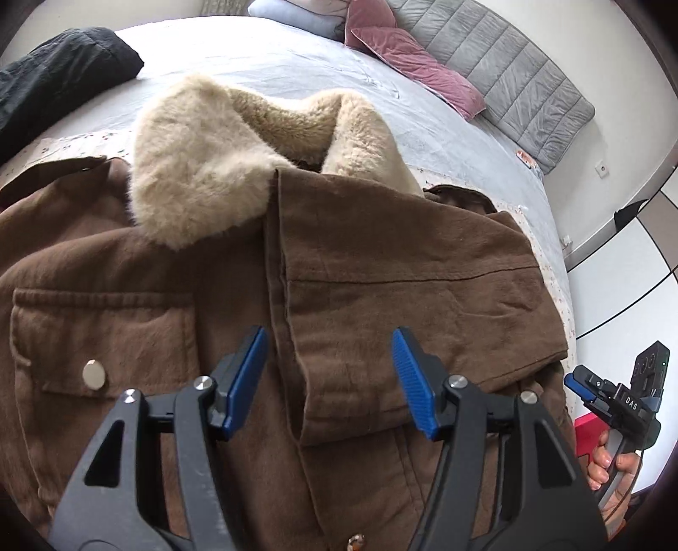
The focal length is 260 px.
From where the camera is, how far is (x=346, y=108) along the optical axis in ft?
0.636

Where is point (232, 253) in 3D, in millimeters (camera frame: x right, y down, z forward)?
(-55, -8, 143)

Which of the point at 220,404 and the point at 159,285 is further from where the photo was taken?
the point at 159,285

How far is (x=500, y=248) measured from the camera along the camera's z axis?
208mm

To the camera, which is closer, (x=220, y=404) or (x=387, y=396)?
(x=220, y=404)

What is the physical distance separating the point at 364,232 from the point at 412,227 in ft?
0.136

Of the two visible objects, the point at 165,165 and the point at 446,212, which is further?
the point at 446,212

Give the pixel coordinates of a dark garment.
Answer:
(64,72)

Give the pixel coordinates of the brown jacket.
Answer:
(382, 276)

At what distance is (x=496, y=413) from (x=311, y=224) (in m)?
0.130

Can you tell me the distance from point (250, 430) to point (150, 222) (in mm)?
117

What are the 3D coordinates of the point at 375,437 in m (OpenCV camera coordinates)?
(0.025, 0.091, 0.117)

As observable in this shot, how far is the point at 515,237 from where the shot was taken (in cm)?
21.5

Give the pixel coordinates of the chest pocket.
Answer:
[98,339]

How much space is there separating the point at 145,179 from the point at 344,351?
14.3 cm

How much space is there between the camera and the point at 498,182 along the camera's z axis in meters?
0.509

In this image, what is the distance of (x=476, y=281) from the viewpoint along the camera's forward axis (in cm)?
18.8

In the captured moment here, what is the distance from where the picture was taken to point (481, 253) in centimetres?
20.1

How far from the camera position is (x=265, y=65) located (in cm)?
39.1

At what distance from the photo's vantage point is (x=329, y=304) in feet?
0.460
